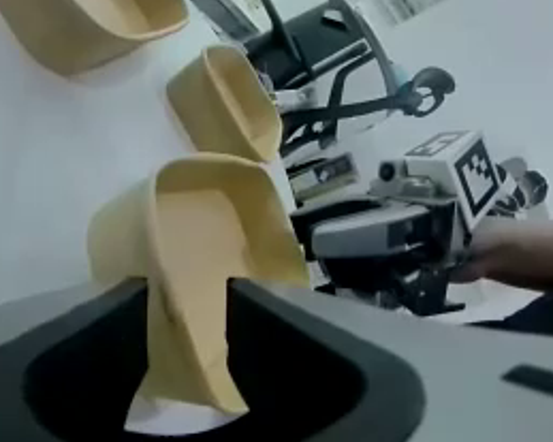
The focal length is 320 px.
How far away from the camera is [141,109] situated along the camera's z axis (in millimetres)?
201

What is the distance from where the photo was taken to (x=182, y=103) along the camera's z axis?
236 millimetres

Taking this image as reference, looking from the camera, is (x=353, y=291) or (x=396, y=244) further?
(x=353, y=291)

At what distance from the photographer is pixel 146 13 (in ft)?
0.738

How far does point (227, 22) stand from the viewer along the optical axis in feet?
5.552

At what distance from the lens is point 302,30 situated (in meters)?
1.411

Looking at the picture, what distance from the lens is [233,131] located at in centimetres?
24.3

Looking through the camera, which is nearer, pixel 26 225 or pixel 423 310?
pixel 26 225

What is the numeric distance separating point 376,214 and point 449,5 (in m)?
3.094

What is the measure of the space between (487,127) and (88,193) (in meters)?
2.946

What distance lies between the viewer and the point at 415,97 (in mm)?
948

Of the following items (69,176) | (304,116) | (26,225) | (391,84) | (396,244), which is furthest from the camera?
(391,84)

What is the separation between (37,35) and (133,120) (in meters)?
0.086

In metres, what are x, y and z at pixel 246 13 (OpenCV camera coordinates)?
(-0.130, -1.238, 1.695)

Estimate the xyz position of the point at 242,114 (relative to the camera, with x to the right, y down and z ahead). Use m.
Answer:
(-0.038, -0.127, 0.375)

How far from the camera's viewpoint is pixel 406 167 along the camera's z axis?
306 millimetres

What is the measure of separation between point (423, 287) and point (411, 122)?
259.4 centimetres

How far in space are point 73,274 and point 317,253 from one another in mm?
169

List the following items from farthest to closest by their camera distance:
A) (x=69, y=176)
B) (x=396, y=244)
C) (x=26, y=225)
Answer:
(x=396, y=244)
(x=69, y=176)
(x=26, y=225)

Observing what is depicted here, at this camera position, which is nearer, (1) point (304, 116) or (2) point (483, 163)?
(2) point (483, 163)

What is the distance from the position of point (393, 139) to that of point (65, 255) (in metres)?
2.772

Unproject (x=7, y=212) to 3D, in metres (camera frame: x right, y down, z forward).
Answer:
(-0.104, 0.003, 0.101)

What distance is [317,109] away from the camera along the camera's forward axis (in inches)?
39.92
